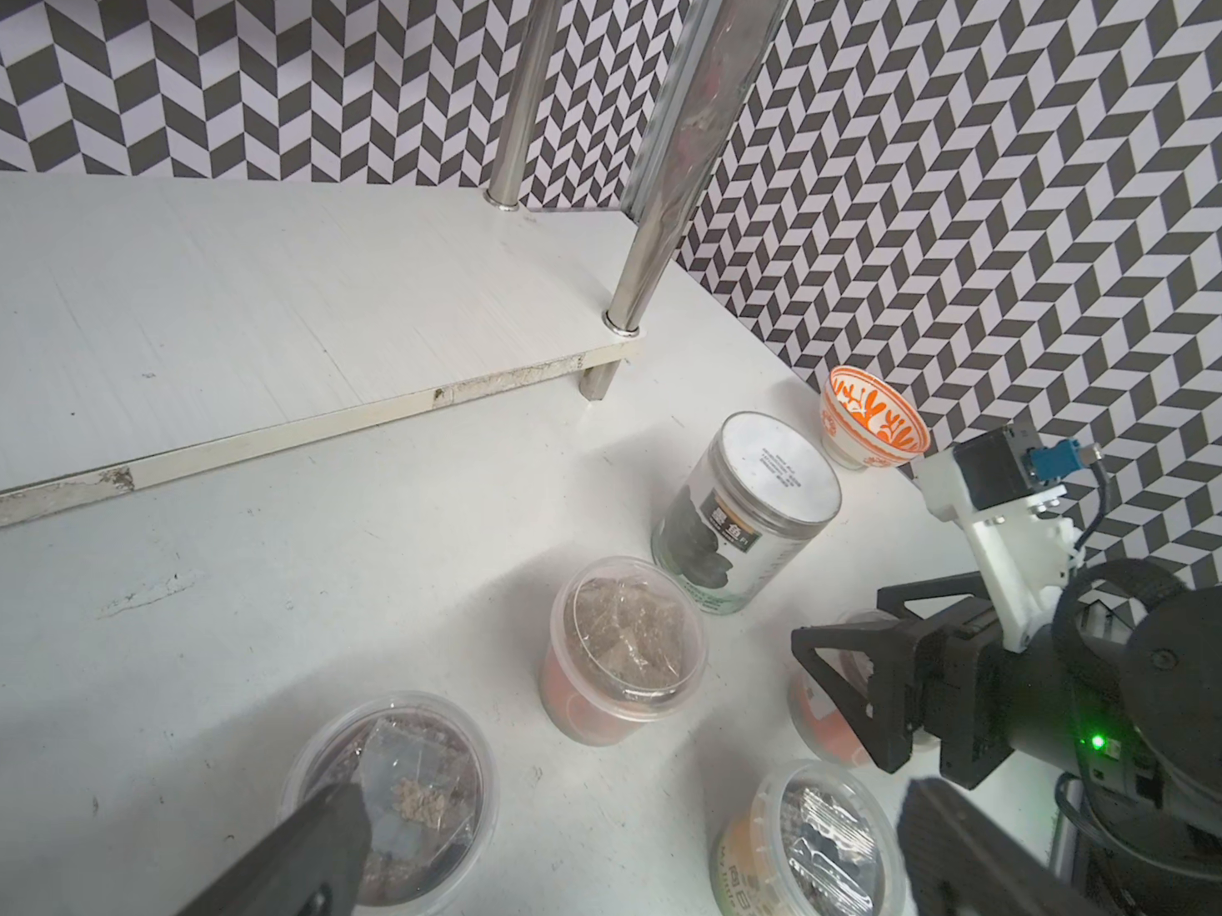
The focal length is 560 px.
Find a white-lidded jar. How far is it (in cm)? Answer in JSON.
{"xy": [756, 501], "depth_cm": 31.2}
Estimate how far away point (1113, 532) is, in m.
0.58
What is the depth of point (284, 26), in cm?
39.8
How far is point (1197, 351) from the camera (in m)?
0.50
